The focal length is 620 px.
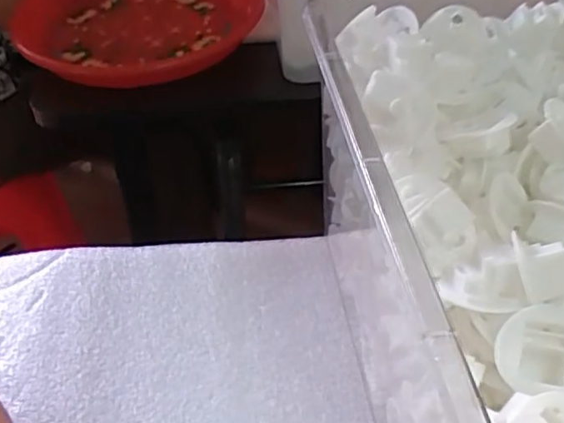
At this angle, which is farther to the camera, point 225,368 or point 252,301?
point 252,301

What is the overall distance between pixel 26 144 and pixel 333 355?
66.6 centimetres

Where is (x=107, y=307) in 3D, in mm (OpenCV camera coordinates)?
(-103, 57, 354)

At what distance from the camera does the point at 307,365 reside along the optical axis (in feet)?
1.072

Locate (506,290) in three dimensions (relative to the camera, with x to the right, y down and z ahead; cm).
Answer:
(8.0, 2.9, 22.0)

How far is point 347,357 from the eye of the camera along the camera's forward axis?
0.331m

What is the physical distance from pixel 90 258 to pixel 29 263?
0.122 feet

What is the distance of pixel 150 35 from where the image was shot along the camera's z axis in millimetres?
625

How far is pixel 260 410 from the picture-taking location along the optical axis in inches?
12.04

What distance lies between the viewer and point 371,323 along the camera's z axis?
0.956 ft

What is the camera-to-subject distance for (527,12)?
334 millimetres

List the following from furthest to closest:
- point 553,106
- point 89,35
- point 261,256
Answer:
point 89,35 > point 261,256 > point 553,106

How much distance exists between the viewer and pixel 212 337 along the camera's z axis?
1.111 feet

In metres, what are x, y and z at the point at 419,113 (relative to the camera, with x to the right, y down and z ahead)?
(0.055, -0.038, 0.259)

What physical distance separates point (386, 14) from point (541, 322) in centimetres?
18.9

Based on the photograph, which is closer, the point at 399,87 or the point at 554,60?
the point at 399,87

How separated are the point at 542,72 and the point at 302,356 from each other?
188 millimetres

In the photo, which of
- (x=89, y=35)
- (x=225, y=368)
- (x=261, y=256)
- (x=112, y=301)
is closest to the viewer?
(x=225, y=368)

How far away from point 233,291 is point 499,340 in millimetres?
188

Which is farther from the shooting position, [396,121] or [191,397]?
[191,397]

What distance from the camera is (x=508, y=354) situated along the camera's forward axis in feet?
0.696

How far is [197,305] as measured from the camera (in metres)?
0.357

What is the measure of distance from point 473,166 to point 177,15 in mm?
456
